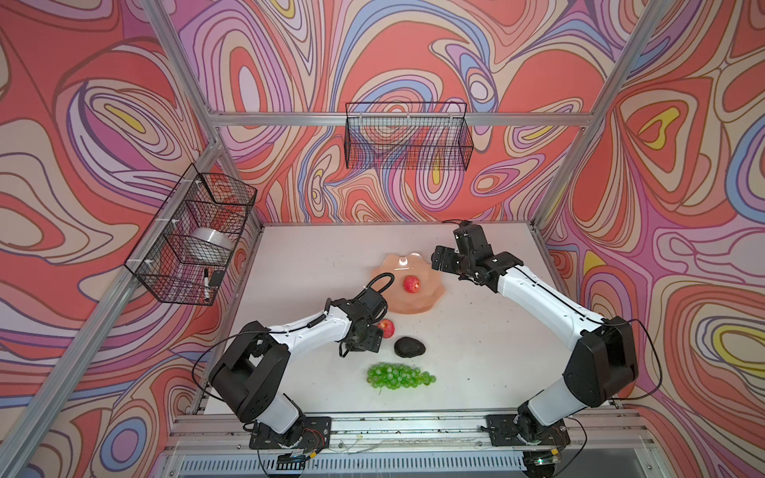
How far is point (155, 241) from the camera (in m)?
0.664
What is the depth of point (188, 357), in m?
0.820
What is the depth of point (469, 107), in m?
0.930
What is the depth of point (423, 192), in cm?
117.3
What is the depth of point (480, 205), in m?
1.217
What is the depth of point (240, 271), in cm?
112.9
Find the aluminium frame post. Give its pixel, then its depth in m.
(607, 96), 0.864 m
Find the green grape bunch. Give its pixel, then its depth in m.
(384, 375), 0.796 m
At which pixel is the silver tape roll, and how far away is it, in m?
(220, 238), 0.750 m
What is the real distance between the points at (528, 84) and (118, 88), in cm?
103.2
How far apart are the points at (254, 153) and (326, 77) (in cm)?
36.5
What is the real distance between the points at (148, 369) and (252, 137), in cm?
72.9
